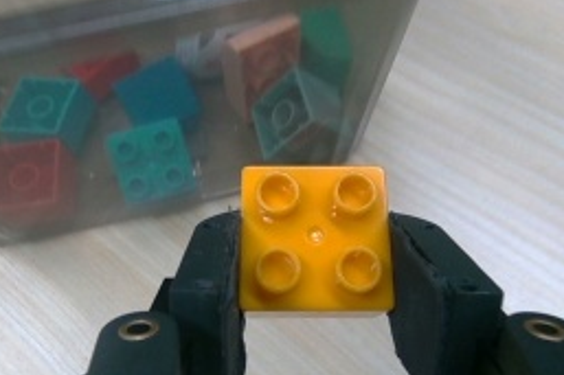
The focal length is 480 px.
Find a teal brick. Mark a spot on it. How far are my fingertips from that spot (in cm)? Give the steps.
Where the fingertips would meet: pixel (311, 246), depth ≈ 11.2 cm
Teal brick: pixel (150, 156), depth ≈ 17.4 cm
Ahead = object depth − fingertip depth = 17.4 − 11.2 = 6.2 cm
Right of the fingertips ≈ -5.4 cm
Down from the fingertips ≈ -2.9 cm
Straight-line distance = √(ahead² + right² + down²) = √(6.2² + (-5.4)² + (-2.9)²) = 8.7 cm
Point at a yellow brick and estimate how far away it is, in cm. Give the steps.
Pixel: (314, 257)
Edges: (316, 167), (316, 310)
Size in pixels = 310 − 167 = 143 px
Actual size ≈ 3.1 cm
Depth = focal length × actual size / size in pixels = 480 × 3.1 / 143 = 10.4 cm
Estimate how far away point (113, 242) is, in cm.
22.3
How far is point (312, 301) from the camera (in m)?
0.094
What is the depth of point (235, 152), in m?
0.189
